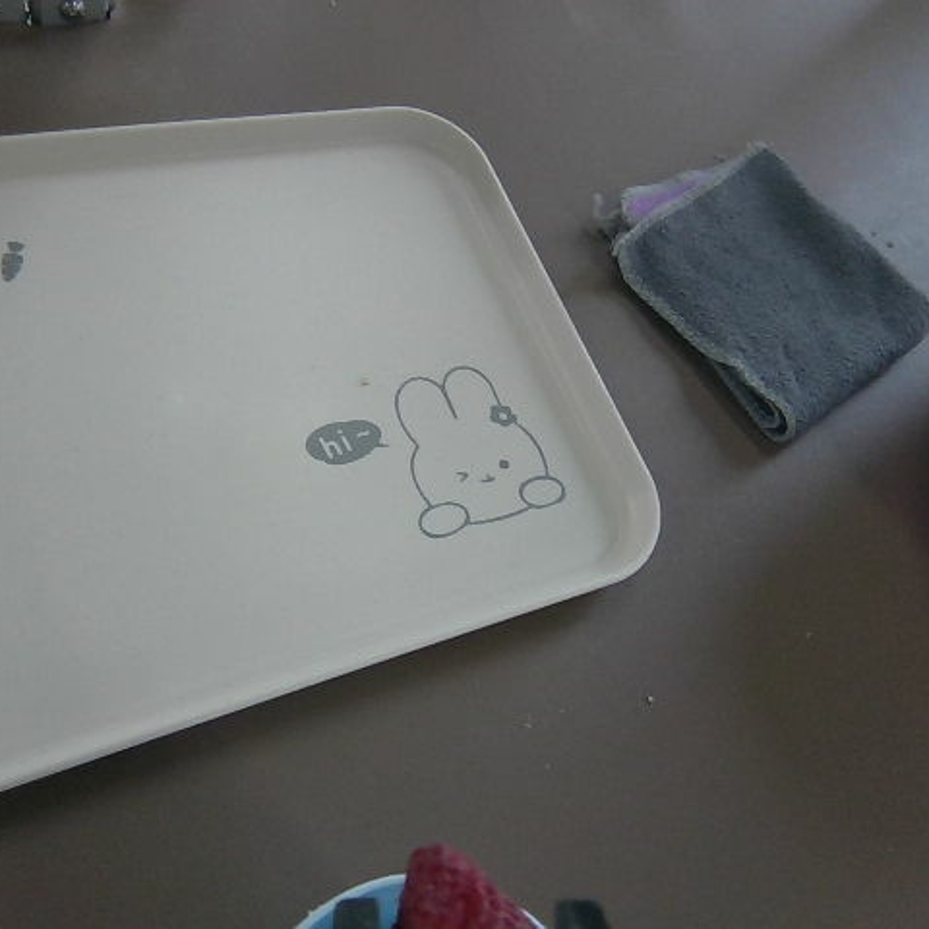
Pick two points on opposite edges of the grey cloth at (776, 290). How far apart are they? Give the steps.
Physical span ≈ 12.6 cm
Endpoints: (674, 179), (864, 386)
Span in the image = sqrt((864 - 674)^2 + (386 - 179)^2) = 281 px
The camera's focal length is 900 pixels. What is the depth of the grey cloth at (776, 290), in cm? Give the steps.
Distance = focal length * physical span / span in the image = 900 * 12.6 / 281 = 40.4 cm
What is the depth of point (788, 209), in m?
0.426
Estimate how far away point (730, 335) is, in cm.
38.1
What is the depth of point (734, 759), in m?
0.307
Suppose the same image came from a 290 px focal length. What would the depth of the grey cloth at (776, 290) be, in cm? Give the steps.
Distance = focal length * physical span / span in the image = 290 * 12.6 / 281 = 13.0 cm
